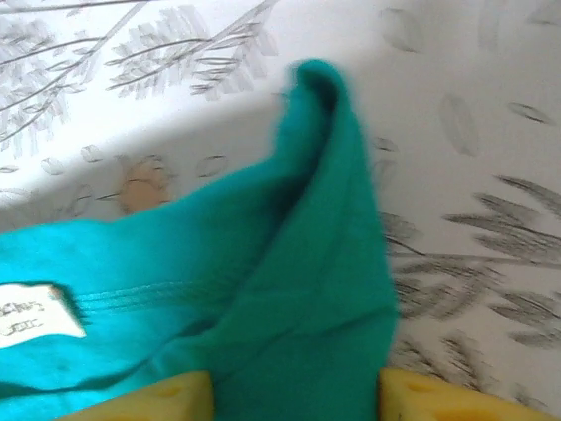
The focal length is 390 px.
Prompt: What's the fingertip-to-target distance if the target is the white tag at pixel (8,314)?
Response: 8.7 centimetres

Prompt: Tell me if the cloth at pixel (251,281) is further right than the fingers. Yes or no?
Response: no

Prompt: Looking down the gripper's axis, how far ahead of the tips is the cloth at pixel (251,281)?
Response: 1.1 centimetres

